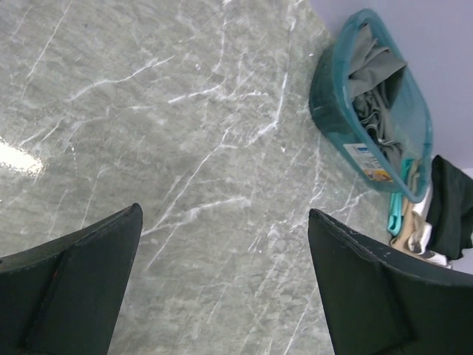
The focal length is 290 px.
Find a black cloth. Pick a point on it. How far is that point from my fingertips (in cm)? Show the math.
Where the fingertips would meet: at (223, 213), depth ≈ 14.9 cm
Black cloth: at (451, 211), depth ≈ 64.7 cm
Forward = object depth - fingertip depth = 64.7 - 14.9 = 49.8 cm
Right of the fingertips ≈ 49.4 cm
Down from the fingertips ≈ 5.4 cm
Distance = sqrt(forward^2 + right^2 + down^2) = sqrt(49.8^2 + 49.4^2 + 5.4^2) = 70.4 cm
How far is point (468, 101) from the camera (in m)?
0.610
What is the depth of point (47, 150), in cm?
25.1
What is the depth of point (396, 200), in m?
0.670
